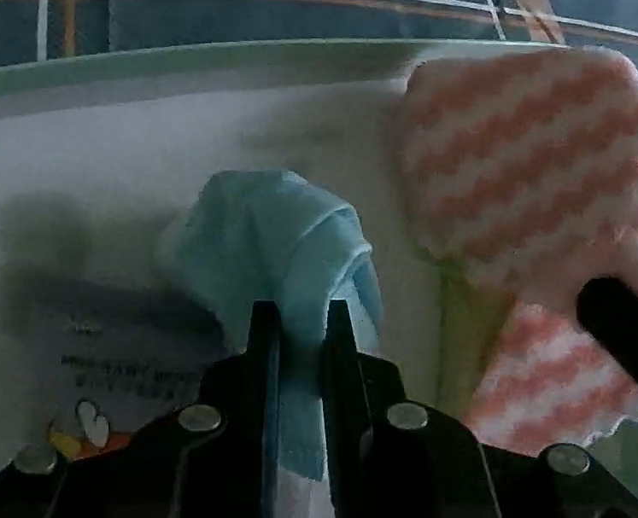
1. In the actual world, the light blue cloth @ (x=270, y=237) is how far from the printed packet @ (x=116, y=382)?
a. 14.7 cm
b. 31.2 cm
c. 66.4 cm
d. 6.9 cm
d.
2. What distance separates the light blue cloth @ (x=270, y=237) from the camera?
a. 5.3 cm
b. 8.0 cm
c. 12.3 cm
c.
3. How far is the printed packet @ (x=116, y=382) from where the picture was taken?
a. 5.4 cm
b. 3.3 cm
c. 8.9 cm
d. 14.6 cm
d.
